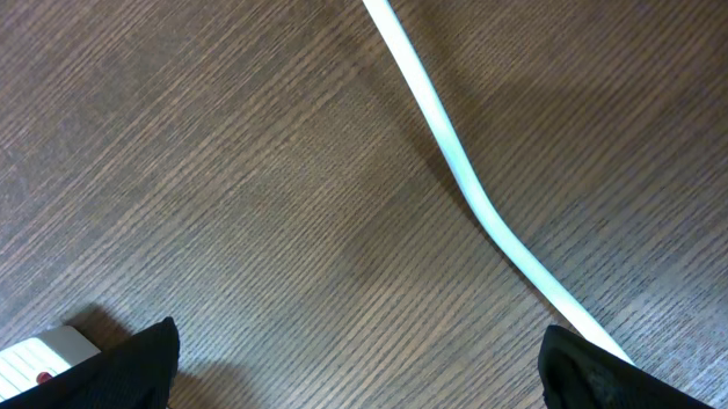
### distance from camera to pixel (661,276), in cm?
15.2 cm

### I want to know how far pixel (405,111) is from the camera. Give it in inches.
6.3 in

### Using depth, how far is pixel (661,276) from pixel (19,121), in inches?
11.3 in

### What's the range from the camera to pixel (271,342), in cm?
15.7 cm

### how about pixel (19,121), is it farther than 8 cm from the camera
yes

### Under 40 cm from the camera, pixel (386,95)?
yes

